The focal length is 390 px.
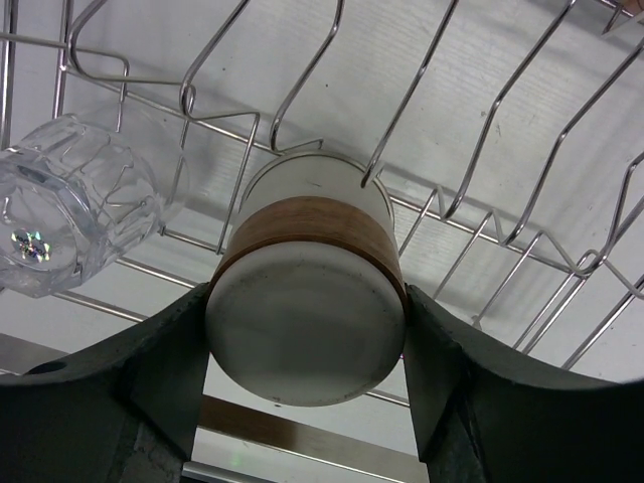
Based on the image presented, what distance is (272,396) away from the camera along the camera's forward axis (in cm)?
12.7

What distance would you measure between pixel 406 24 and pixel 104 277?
22.5cm

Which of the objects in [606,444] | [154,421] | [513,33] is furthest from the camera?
[513,33]

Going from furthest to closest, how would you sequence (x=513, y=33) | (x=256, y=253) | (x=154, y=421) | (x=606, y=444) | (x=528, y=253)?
(x=528, y=253)
(x=513, y=33)
(x=256, y=253)
(x=154, y=421)
(x=606, y=444)

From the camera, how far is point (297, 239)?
0.374 ft

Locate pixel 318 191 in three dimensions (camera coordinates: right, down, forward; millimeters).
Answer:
(-4, -19, 144)

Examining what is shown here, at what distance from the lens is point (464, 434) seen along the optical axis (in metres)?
0.08

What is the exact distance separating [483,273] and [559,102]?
102 mm

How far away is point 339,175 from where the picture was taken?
0.16 meters

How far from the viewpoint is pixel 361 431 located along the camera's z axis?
303 mm

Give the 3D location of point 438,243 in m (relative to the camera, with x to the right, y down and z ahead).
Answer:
(0.065, -0.001, 0.232)

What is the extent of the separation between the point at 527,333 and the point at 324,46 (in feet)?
0.71

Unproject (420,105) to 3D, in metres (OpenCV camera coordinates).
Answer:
(0.047, -0.071, 0.199)

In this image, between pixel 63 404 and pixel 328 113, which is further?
pixel 328 113

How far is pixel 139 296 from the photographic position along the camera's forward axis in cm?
25.0

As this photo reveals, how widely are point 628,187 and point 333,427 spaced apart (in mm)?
252

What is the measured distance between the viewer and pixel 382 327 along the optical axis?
0.382ft

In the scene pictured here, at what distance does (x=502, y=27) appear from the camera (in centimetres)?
18.3

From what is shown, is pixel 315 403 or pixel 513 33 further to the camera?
pixel 513 33

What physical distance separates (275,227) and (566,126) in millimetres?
172

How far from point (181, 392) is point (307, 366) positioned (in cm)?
3.7

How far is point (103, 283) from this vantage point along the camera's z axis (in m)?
0.25

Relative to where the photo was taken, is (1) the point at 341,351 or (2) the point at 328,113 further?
(2) the point at 328,113
